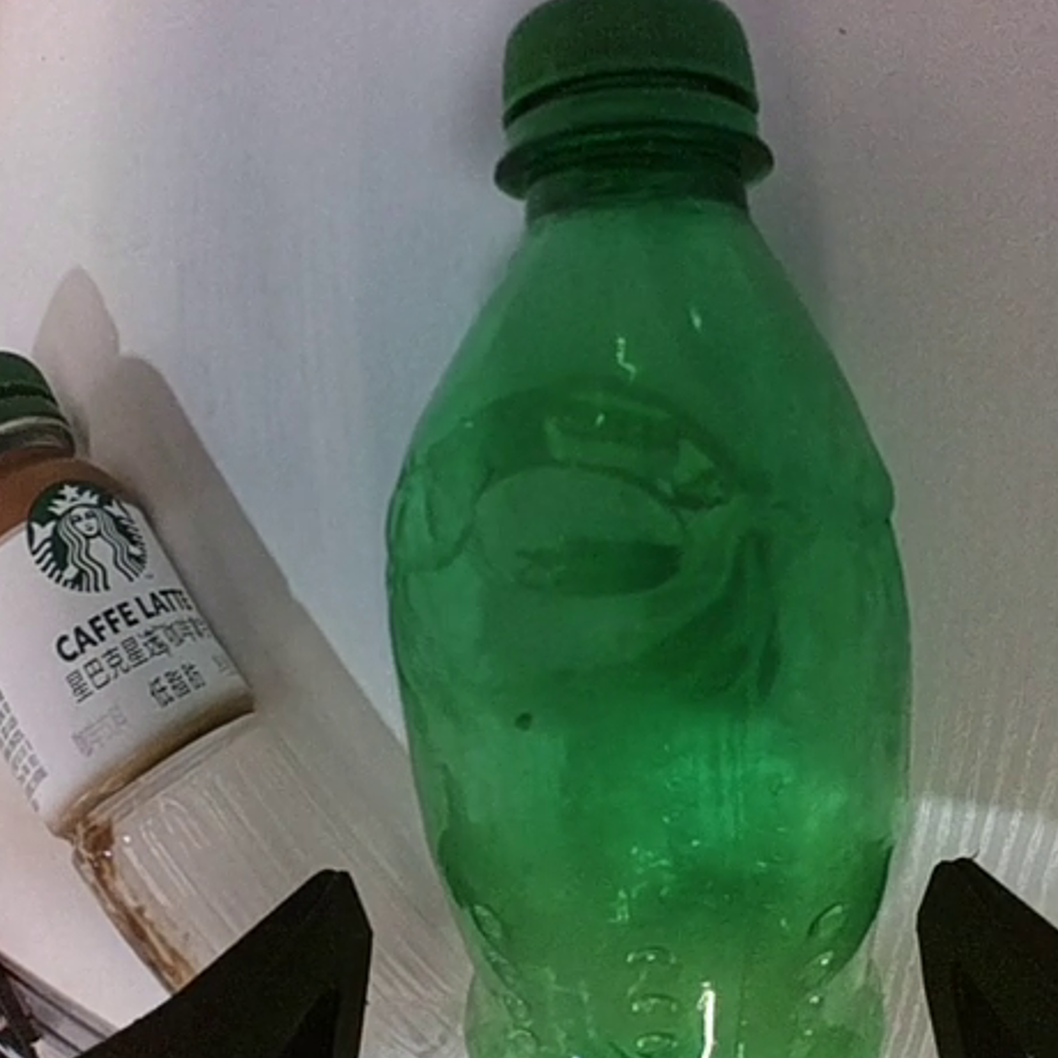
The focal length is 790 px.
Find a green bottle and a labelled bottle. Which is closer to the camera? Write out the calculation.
Green bottle: at (647, 599), depth ≈ 6.9 cm
Labelled bottle: at (127, 730), depth ≈ 10.9 cm
Compare the depths: 6.9 < 10.9
Closer to the camera: green bottle
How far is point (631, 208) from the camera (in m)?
0.079
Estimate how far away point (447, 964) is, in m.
0.133
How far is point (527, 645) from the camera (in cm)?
7.0
